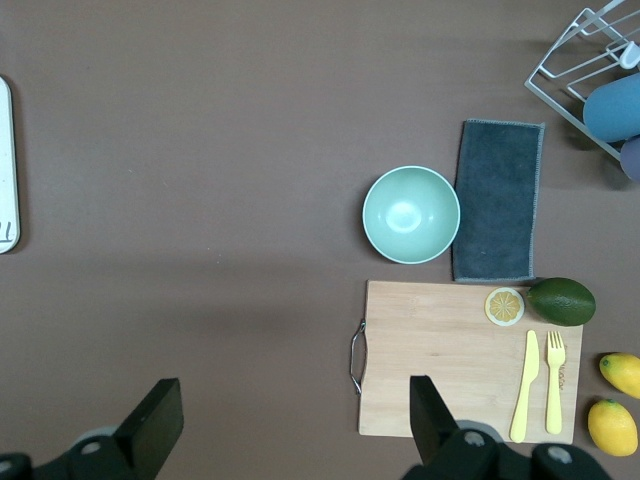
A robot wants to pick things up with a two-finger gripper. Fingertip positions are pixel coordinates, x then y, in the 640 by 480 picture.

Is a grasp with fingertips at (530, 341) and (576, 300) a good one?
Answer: No

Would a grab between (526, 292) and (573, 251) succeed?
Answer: No

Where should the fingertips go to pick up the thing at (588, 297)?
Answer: [[547, 330], [568, 271]]

